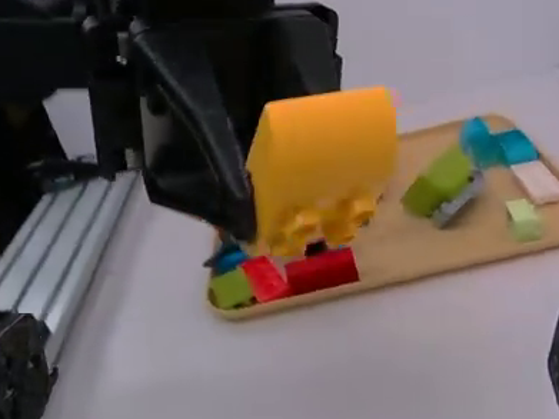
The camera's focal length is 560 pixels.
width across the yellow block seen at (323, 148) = 1.4 in
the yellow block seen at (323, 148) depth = 5.3 in
